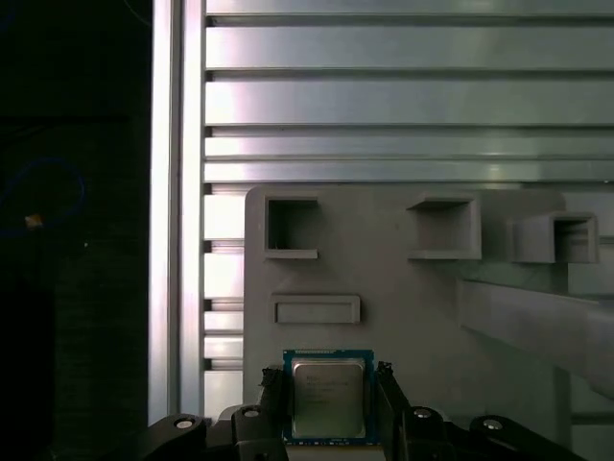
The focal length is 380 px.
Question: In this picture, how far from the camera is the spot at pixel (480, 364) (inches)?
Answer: Estimated at 9.9 in.

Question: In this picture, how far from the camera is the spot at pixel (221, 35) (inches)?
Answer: Estimated at 10.5 in.

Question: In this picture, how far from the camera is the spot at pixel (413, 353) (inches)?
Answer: Estimated at 9.9 in.

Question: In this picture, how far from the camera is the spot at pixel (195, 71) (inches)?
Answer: Estimated at 10.4 in.

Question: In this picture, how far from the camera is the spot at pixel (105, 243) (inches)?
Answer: Estimated at 43.2 in.

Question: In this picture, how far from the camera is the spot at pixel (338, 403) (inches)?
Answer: Estimated at 5.8 in.

